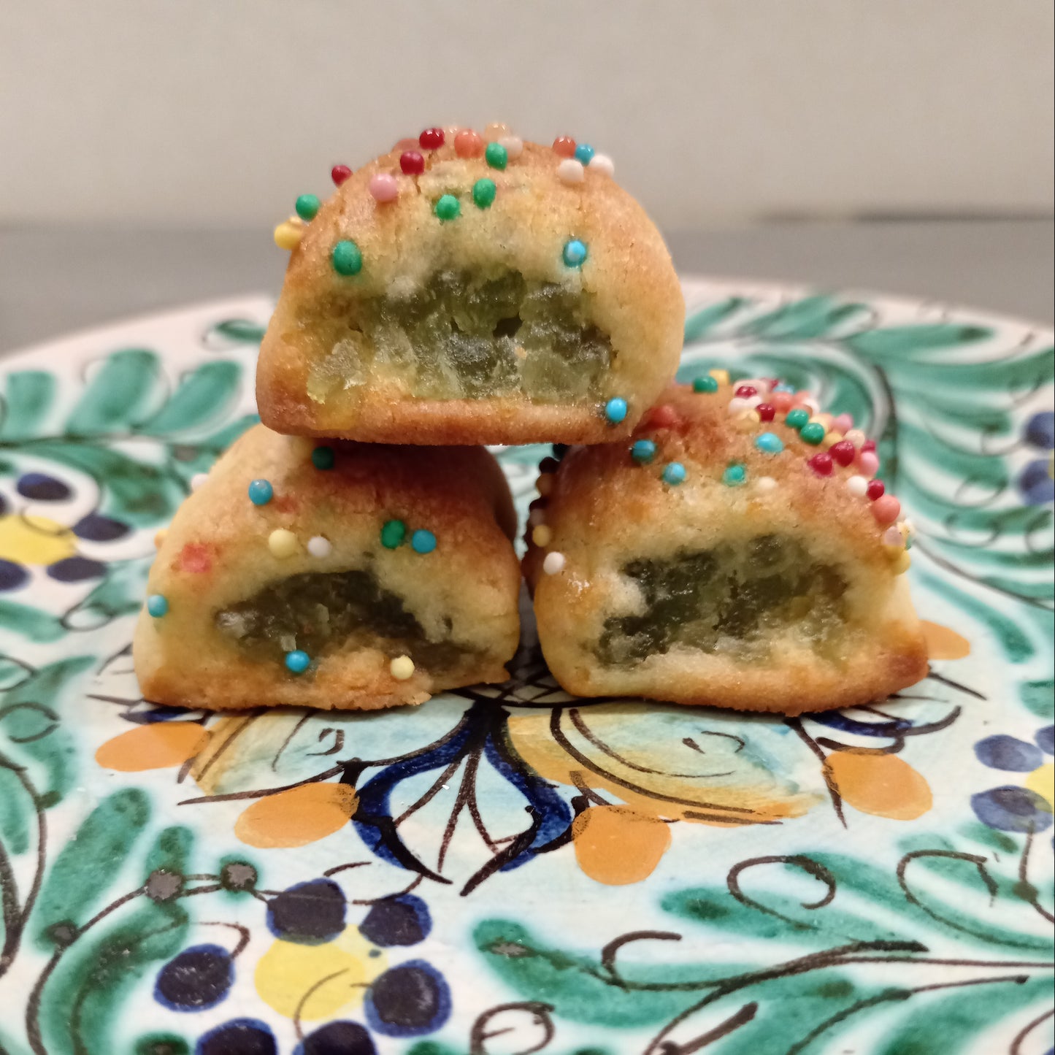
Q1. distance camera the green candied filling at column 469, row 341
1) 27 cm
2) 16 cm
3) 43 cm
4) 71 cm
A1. 2

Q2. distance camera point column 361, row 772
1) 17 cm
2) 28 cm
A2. 1

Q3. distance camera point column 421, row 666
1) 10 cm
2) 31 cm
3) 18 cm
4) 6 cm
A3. 3

